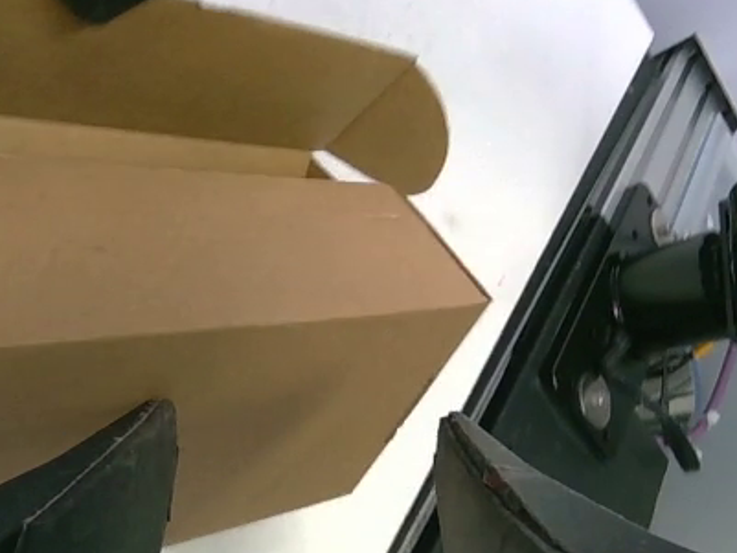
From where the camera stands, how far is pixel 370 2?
1.215 ft

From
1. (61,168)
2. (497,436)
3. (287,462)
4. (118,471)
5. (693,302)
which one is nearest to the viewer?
(118,471)

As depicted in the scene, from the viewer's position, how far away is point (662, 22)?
0.638 meters

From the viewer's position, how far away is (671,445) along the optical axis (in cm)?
43.9

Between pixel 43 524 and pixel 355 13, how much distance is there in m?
0.322

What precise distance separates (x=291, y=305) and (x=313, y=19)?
223 millimetres

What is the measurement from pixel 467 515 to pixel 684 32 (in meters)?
0.629

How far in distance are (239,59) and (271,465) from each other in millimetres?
106

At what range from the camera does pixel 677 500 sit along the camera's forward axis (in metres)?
0.446

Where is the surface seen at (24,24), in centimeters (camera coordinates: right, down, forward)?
(-6.9, -5.1, 14.5)

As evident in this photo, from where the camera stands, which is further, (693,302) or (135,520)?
(693,302)

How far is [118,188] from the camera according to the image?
0.501ft

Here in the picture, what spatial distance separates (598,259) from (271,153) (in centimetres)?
28.4

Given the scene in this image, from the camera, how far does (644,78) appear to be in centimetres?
57.5

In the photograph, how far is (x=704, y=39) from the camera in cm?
63.4

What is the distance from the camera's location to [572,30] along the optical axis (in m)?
0.509

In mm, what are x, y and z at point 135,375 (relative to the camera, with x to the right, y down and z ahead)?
(-44, 19, 133)

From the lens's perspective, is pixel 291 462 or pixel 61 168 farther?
pixel 291 462

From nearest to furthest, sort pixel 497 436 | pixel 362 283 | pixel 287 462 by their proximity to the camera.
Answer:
1. pixel 362 283
2. pixel 287 462
3. pixel 497 436

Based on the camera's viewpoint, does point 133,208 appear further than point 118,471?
Yes

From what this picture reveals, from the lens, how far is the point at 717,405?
500 mm

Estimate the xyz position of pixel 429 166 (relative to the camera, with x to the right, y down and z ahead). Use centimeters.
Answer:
(1.9, -3.5, 23.8)

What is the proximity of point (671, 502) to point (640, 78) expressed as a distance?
315 mm
